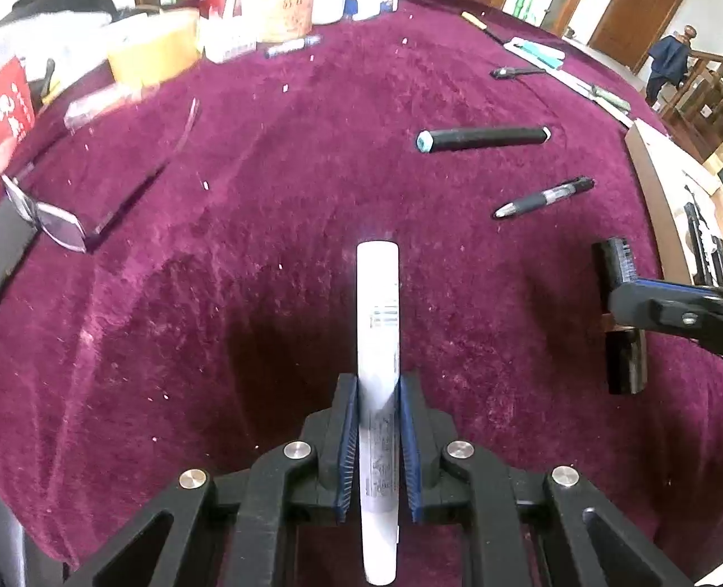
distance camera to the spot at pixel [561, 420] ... 6.5 inches
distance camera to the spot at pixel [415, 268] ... 7.7 inches
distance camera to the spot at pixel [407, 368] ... 6.6 inches
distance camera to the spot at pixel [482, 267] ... 8.0 inches
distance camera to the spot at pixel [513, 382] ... 6.8 inches
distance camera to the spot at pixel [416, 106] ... 10.6 inches
